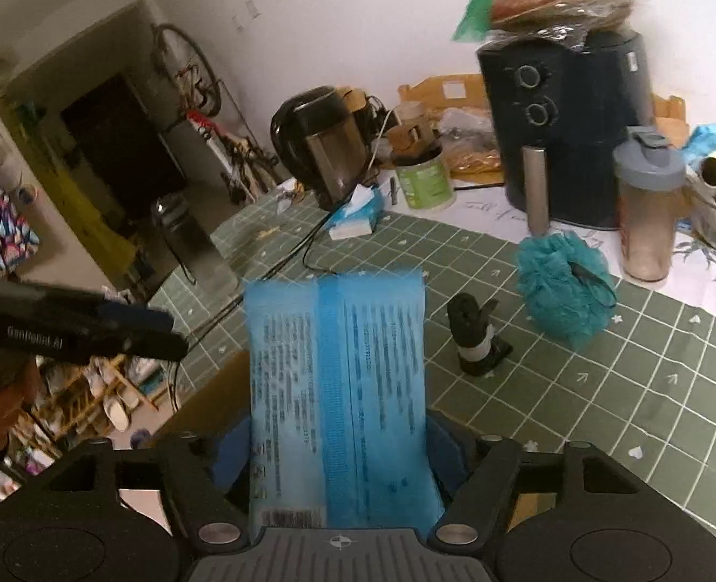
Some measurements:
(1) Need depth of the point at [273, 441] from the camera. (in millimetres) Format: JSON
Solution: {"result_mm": 124}
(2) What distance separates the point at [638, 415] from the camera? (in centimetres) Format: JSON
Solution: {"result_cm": 30.1}
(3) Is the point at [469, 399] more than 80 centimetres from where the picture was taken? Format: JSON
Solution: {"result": false}
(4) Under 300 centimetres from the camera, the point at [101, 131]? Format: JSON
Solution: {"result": false}
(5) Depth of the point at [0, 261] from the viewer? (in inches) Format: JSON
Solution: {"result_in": 48.4}
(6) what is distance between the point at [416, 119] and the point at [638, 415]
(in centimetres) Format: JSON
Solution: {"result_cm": 54.3}
